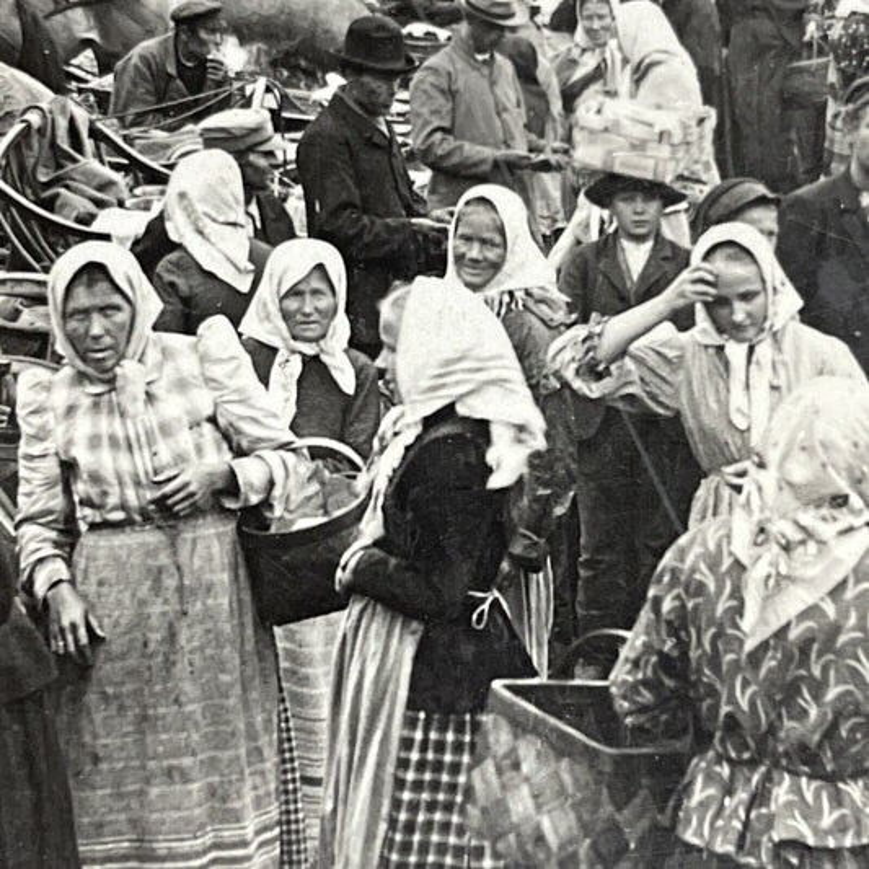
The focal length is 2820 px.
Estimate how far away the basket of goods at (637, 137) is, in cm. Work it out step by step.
Opposite edges: (571, 133), (714, 148)
Real size ≈ 37.1 cm
Size in pixels = √((714 − 571)² + (148 − 133)²) = 144 px
Distance from the camera = focal length × real size / size in pixels = 2820 × 37.1 / 144 = 726.5 cm
